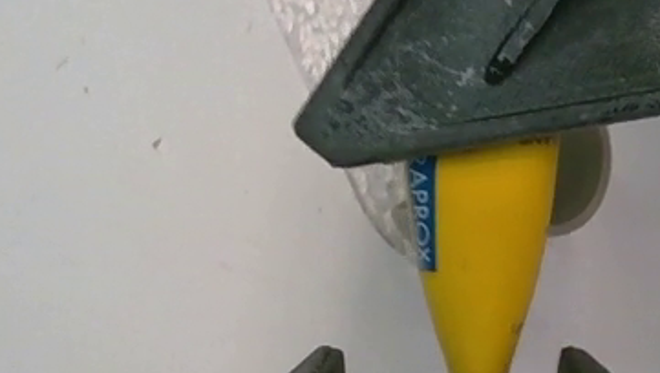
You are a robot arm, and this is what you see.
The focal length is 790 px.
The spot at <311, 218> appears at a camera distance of 0.298 m.
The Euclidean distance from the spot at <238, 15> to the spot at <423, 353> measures 0.144 m.
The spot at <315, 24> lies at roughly 0.311 m from the camera.
